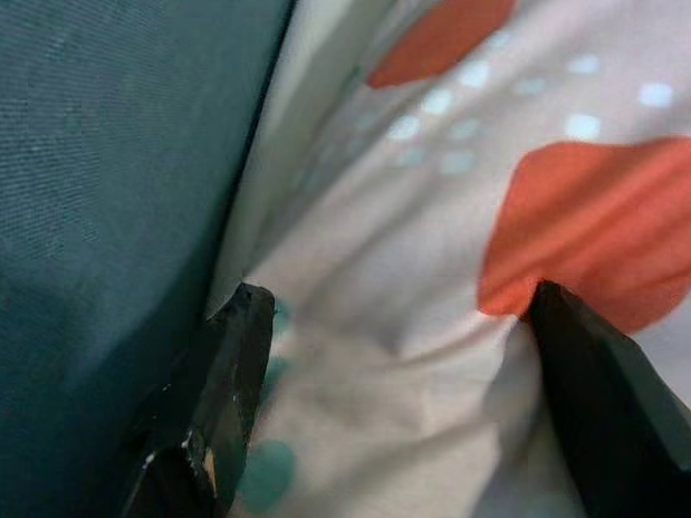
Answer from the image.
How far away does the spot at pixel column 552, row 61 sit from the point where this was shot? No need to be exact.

The camera is 11 cm from the spot at pixel column 552, row 61.

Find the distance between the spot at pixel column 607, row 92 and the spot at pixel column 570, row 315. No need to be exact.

I get 6 cm.

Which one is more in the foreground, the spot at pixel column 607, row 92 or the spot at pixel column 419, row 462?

Closer: the spot at pixel column 419, row 462

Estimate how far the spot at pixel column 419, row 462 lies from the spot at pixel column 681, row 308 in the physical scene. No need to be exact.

Straight line: 7 cm.

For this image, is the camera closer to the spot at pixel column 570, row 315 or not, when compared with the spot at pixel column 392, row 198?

yes

